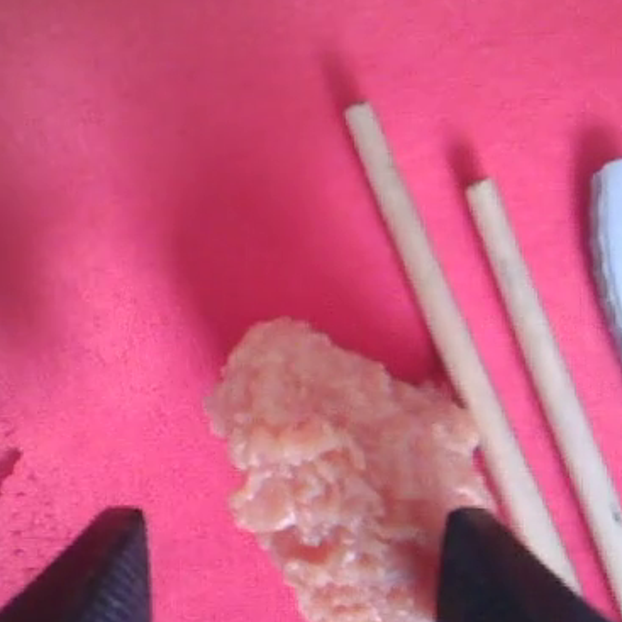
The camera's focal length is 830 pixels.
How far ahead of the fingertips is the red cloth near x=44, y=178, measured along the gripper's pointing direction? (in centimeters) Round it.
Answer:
4 cm
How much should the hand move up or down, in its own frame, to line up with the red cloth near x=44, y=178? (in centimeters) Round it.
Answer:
5 cm up
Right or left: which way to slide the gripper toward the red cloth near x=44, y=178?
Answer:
left
